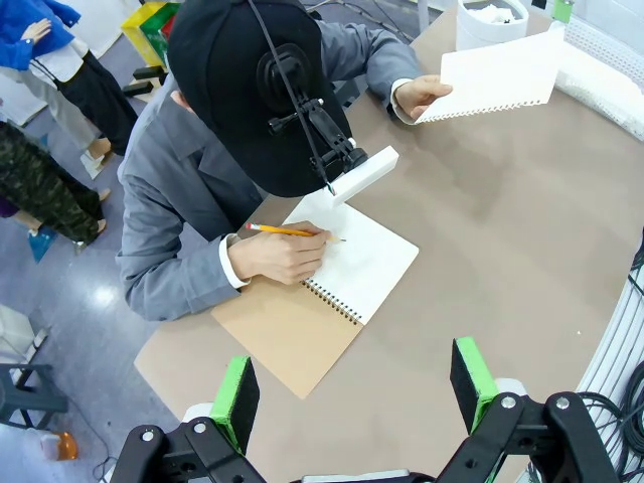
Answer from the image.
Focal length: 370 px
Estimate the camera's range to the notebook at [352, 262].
Approx. 552 mm.
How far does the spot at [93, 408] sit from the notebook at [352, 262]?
Approx. 1707 mm.
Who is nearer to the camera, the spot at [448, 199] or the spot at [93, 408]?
The spot at [448, 199].
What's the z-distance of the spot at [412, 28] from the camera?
Approx. 1974 mm.
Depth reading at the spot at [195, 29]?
Approx. 315 mm.
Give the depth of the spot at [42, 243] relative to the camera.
Approx. 1883 mm.
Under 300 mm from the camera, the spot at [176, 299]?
No.
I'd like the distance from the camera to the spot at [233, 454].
Approx. 81 mm.
